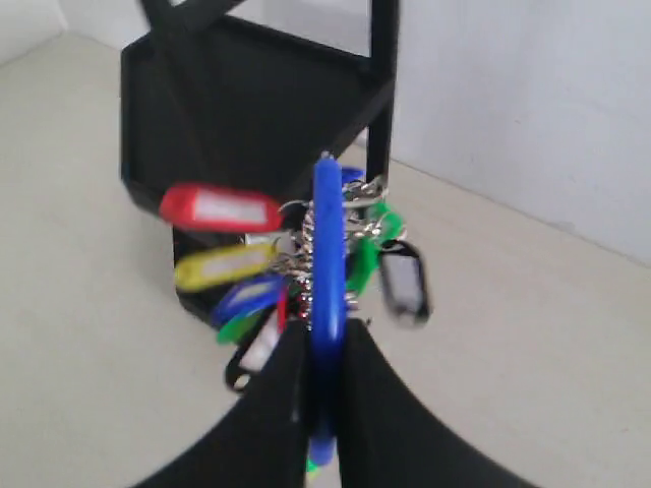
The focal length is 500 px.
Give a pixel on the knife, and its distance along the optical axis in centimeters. I can't find the knife in this picture.
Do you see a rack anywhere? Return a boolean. True
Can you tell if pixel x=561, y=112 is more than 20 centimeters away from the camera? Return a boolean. True
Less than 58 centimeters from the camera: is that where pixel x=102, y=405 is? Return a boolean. True
